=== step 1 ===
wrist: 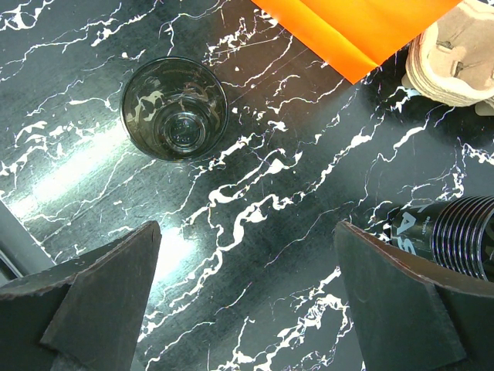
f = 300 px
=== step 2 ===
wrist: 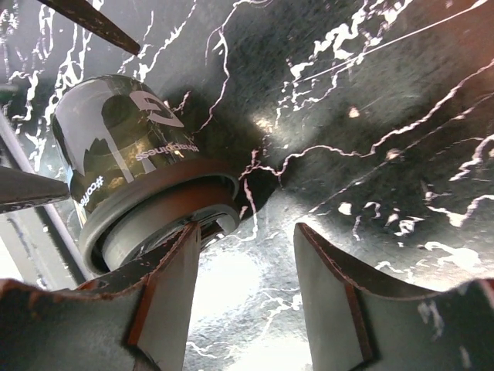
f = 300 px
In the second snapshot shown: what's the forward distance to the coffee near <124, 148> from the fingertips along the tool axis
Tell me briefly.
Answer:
2.5 centimetres forward.
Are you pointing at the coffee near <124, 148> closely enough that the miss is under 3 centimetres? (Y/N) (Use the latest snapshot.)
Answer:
N
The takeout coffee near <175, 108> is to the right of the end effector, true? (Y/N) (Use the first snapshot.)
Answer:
N
